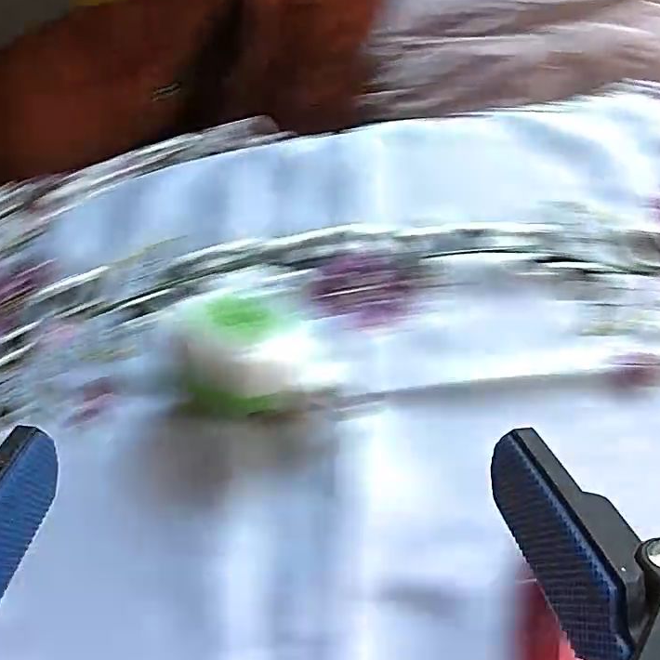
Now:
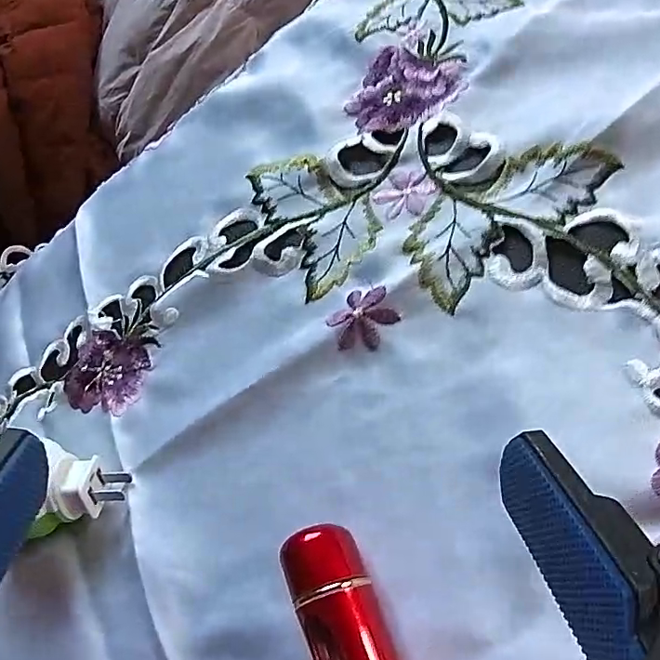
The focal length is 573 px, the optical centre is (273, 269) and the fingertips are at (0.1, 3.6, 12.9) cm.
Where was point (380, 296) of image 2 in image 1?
[651, 361]
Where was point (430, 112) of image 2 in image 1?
out of view
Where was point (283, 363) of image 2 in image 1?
[553, 371]
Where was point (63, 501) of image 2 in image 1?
[278, 392]
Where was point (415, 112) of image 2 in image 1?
out of view
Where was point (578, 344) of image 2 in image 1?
out of view
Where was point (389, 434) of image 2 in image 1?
[626, 469]
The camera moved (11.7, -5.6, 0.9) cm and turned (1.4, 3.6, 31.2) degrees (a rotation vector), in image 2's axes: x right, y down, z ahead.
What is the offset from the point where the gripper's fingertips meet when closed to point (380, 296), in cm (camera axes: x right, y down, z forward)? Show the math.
In image 1: (651, 361)
Lens distortion: too large to triangulate
Depth ≈ 22.0 cm
Right of the camera = (x - centre x) · depth / focal length = (380 - 273) · 22.0 / 573 = 4.1 cm
Down from the camera = (y - centre y) · depth / focal length = (296 - 269) · 22.0 / 573 = 1.0 cm
From the fingertips = (right, down, depth) - fingertips = (4.1, 1.0, 22.0) - (0.1, 3.6, 12.9) = (4.0, -2.6, 9.1) cm
Is that point where the fingertips would close? no
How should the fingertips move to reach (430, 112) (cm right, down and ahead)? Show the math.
In image 1: out of view, so can't triangulate
Depth ≈ 25.7 cm
Right of the camera ≈ 7.5 cm
Down from the camera ≈ -7.5 cm
From the fingertips = (right, down, depth) - fingertips = (7.5, -7.5, 25.7) - (0.1, 3.6, 12.9) = (7.4, -11.1, 12.8) cm
Is that point where the fingertips would close? no
